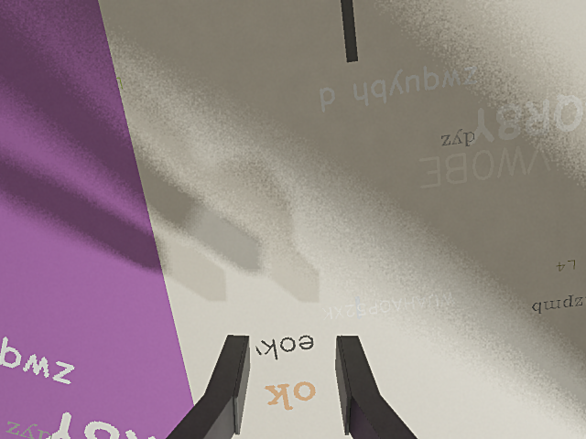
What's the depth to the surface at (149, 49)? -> I'd say 150 mm.
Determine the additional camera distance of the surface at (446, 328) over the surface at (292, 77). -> The surface at (446, 328) sits 26 mm further back.
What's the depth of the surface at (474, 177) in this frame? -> 160 mm.
